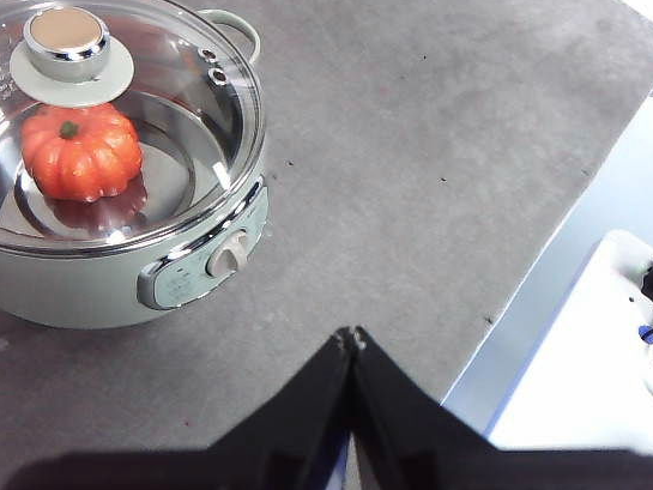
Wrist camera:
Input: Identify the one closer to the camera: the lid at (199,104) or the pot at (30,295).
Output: The pot.
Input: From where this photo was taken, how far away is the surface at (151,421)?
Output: 42.3 cm.
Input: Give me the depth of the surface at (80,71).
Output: 33.4 cm.
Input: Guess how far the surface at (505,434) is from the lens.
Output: 44.8 cm.
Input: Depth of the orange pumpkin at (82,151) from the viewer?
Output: 38.9 cm.
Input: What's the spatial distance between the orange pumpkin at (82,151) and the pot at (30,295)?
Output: 10.4 cm.
